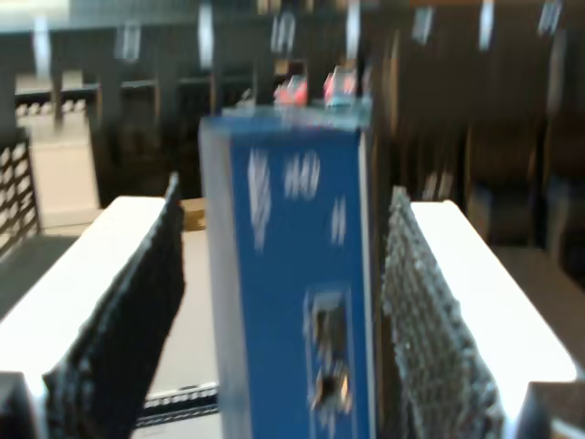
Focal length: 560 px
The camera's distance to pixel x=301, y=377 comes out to 194 millimetres.
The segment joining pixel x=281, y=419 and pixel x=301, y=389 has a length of 12 millimetres.
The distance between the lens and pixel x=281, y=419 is 195 millimetres.
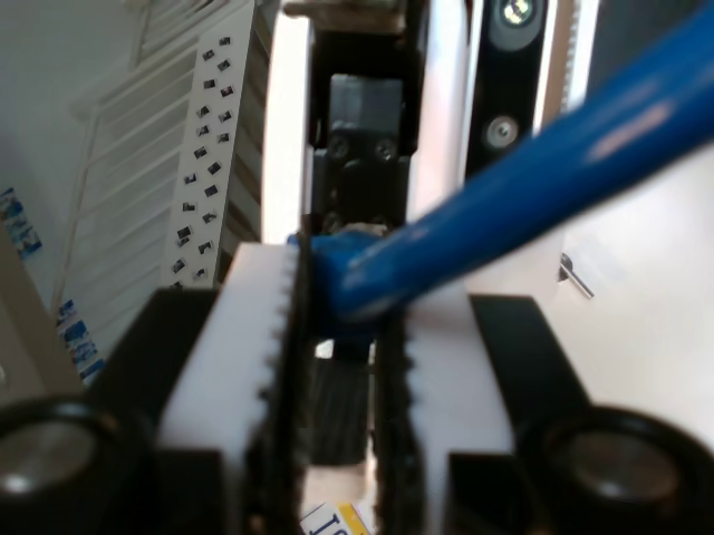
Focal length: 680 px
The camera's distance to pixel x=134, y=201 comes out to 3332 millimetres.
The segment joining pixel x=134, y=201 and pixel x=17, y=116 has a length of 686 millimetres.
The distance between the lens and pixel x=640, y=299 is 1408 millimetres.
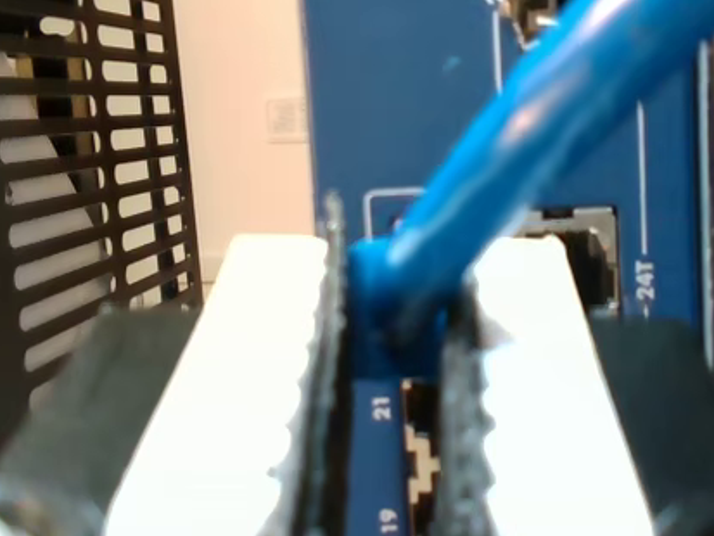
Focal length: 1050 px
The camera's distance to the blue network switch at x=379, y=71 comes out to 119 millimetres.
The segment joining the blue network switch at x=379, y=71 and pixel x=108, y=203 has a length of 342 millimetres.
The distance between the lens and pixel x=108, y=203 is 444 millimetres.
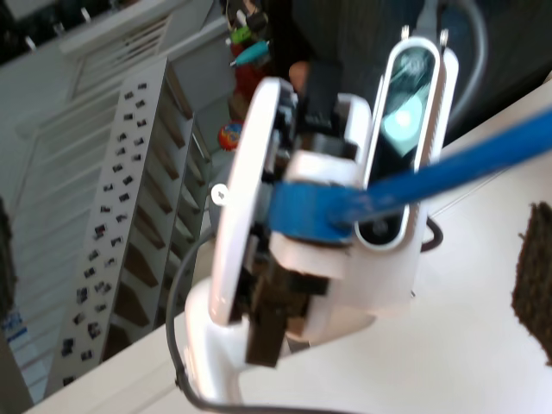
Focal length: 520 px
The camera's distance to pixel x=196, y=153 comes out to 4491 millimetres.
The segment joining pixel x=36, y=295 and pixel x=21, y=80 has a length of 1348 millimetres.
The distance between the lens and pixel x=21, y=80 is 3340 millimetres.
